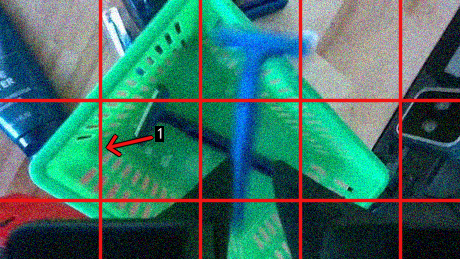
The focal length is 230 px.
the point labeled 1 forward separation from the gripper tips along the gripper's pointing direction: 1.5 inches
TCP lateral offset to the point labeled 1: left 3.5 inches
